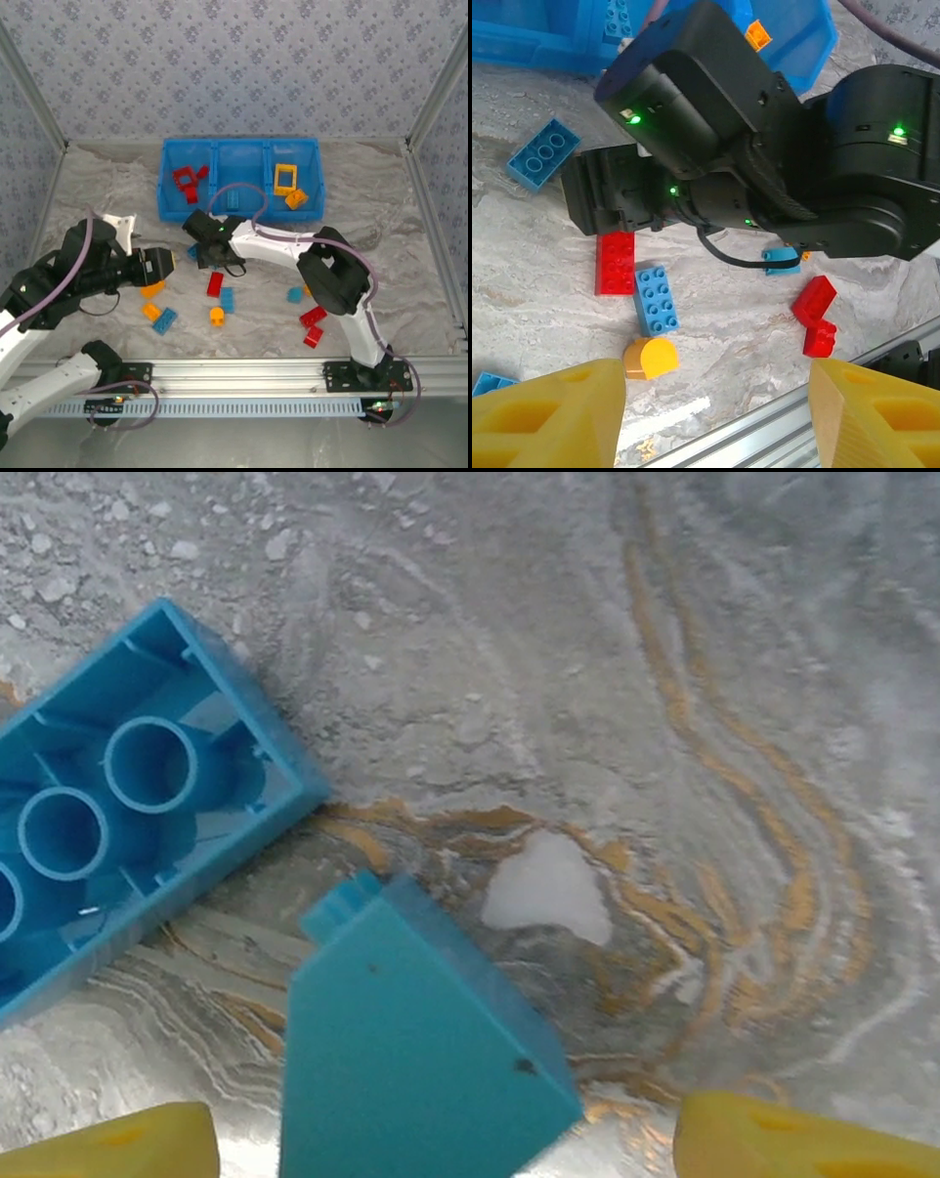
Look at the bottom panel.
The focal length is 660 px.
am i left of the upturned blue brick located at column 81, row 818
No.
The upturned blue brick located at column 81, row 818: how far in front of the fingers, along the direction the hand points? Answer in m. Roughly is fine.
Roughly 0.02 m ahead of the tips.
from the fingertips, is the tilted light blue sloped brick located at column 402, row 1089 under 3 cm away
Yes.
